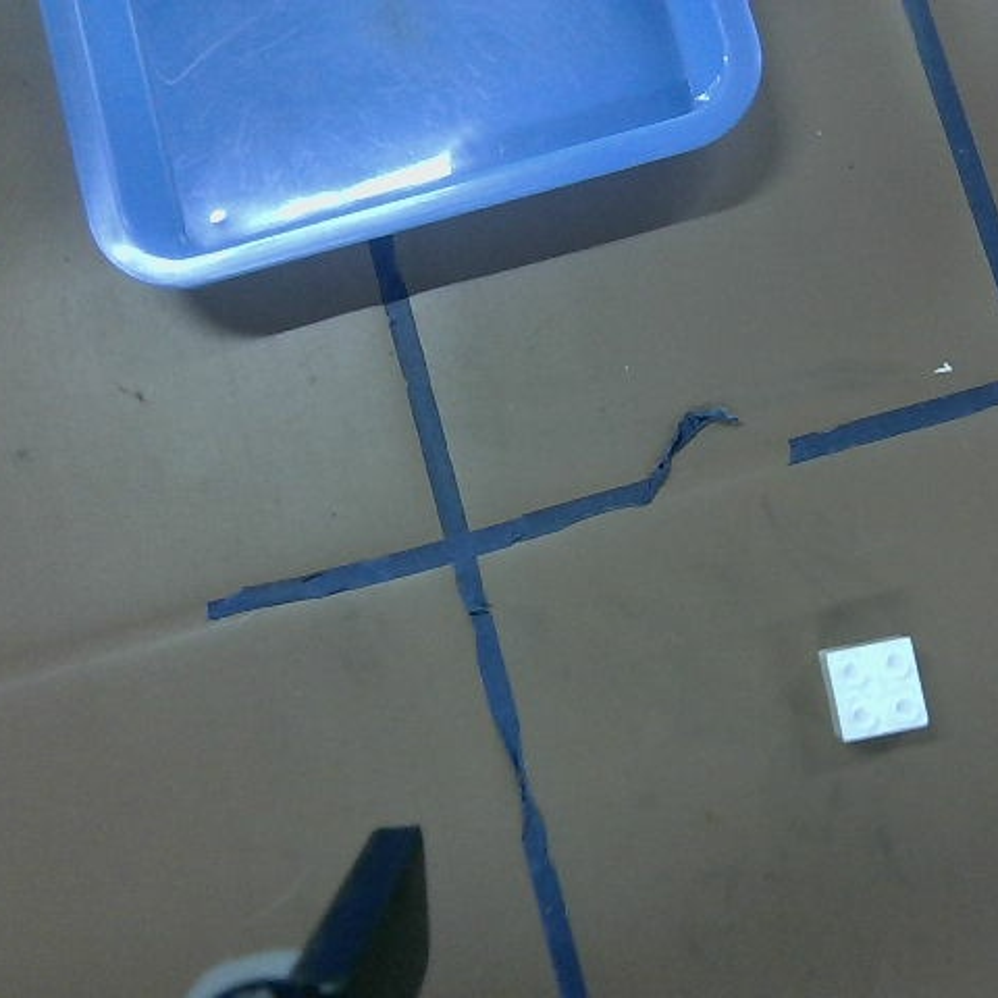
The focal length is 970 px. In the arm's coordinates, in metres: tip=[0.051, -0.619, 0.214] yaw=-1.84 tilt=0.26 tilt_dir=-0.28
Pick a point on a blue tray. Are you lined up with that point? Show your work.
Blue tray: at (252, 134)
Spot straight below the gripper: (678, 732)
Gap right in the image ≈ -0.169 m
Gap up in the image ≈ 0.247 m
Image right, in the arm's axes = (cos(yaw), sin(yaw)) = (cos(-1.84), sin(-1.84)) = (-0.266, -0.964)
Image up, in the arm's axes = (-sin(yaw), cos(yaw)) = (0.964, -0.266)
Move = gap right × image right + gap up × image up = -0.169 × (-0.266, -0.964) + 0.247 × (0.964, -0.266) = (0.283, 0.097) m
Target = tip + move = (0.051, -0.619) + (0.283, 0.097) = (0.334, -0.522) m
Length of the move = √(0.283² + 0.097²) = 0.299 m
Lined up (within 0.02 m)? 0.299 ≥ 0.02, so no
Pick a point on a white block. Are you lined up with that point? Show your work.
White block: at (876, 695)
Spot straight below the gripper: (678, 732)
Gap right in the image ≈ 0.071 m
Gap up in the image ≈ 0.013 m
Image right, in the arm's axes = (cos(yaw), sin(yaw)) = (cos(-1.84), sin(-1.84)) = (-0.266, -0.964)
Image up, in the arm's axes = (-sin(yaw), cos(yaw)) = (0.964, -0.266)
Move = gap right × image right + gap up × image up = 0.071 × (-0.266, -0.964) + 0.013 × (0.964, -0.266) = (-0.006, -0.072) m
Target = tip + move = (0.051, -0.619) + (-0.006, -0.072) = (0.045, -0.691) m
Length of the move = √((-0.006)² + (-0.072)²) = 0.072 m
Lined up (within 0.02 m)? 0.072 ≥ 0.02, so no
